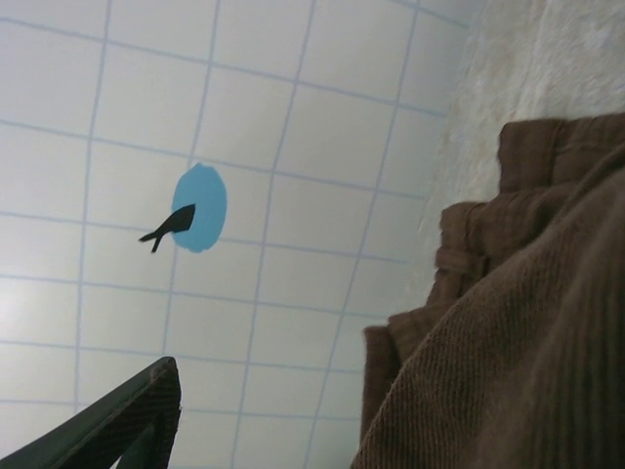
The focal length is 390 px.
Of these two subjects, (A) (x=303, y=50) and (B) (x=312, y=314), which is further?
(B) (x=312, y=314)

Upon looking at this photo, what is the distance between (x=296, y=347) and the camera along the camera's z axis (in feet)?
1.376

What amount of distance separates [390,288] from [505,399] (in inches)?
13.69

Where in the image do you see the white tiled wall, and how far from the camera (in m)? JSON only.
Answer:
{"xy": [292, 118], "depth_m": 0.357}

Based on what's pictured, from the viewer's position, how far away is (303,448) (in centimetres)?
45.6

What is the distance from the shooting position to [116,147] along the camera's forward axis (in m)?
0.337

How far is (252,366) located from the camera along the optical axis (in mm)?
416

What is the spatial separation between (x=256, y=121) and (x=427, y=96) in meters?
0.168

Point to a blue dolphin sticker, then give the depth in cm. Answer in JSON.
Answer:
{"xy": [197, 207], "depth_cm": 36.3}

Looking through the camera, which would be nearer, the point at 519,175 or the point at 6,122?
the point at 519,175

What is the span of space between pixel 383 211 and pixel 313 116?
118 millimetres

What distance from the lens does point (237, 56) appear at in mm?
334

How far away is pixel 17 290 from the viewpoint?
0.356 meters

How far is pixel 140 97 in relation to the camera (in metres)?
0.330

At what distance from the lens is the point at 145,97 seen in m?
0.331

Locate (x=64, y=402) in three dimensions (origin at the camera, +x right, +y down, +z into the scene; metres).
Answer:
(-0.260, 0.172, 0.392)

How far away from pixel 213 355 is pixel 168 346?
47 millimetres

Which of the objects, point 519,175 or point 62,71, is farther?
point 62,71

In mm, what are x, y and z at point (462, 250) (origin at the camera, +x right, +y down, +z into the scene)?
(84, 9, 220)
